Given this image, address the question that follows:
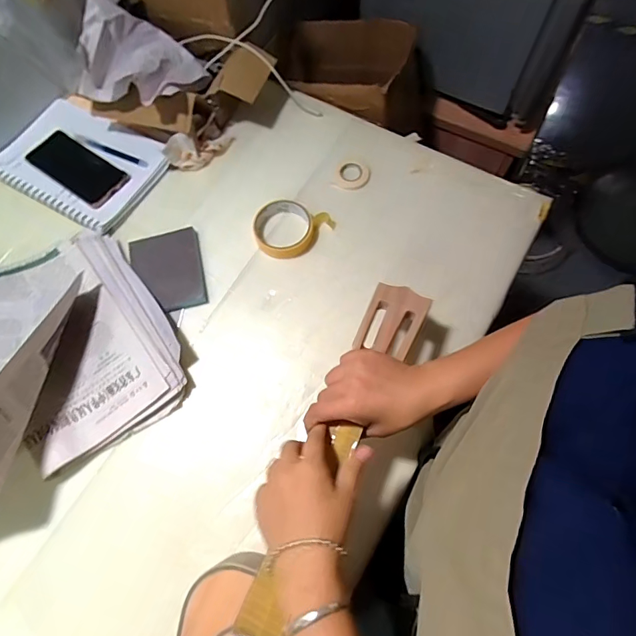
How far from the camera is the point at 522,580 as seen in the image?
183 mm

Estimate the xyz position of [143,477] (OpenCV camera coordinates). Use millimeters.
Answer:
(-213, 195, 522)

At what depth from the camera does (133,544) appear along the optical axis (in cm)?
49.9

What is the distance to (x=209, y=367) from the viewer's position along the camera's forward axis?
0.568m

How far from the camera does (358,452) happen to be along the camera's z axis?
1.289 feet

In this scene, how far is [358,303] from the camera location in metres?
0.584

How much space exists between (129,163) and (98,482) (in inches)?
18.36

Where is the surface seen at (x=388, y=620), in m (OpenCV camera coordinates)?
(0.083, 0.355, 0.501)

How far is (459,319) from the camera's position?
0.569 meters

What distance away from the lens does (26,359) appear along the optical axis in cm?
48.0

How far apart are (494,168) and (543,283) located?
514mm

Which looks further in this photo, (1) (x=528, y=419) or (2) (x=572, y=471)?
(1) (x=528, y=419)

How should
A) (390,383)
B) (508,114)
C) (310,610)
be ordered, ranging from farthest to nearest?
(508,114) → (390,383) → (310,610)

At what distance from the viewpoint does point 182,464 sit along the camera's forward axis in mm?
528

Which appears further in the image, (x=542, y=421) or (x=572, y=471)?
(x=542, y=421)

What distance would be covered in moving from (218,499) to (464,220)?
1.644ft

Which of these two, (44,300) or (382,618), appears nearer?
(382,618)

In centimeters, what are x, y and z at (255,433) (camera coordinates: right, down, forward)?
(-7.9, 14.6, 53.9)

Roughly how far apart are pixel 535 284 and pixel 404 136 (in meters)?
0.819

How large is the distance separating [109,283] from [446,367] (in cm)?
46.1

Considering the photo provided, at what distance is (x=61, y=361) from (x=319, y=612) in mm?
458

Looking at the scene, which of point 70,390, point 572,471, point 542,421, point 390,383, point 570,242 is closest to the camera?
point 572,471

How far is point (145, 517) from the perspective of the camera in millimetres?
508
